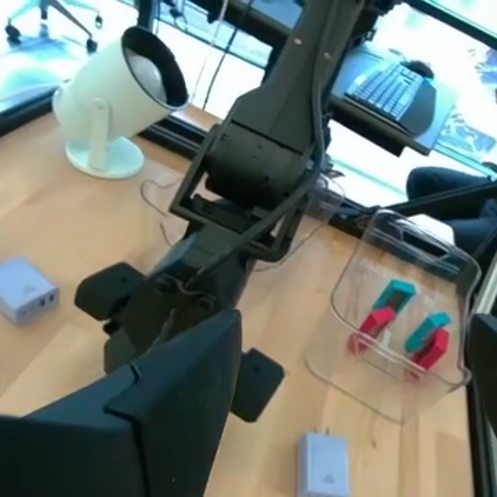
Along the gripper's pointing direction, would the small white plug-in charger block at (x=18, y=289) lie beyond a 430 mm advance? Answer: No.
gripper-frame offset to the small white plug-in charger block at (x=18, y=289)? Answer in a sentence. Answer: Go 293 mm to the left, 123 mm down and 290 mm forward.
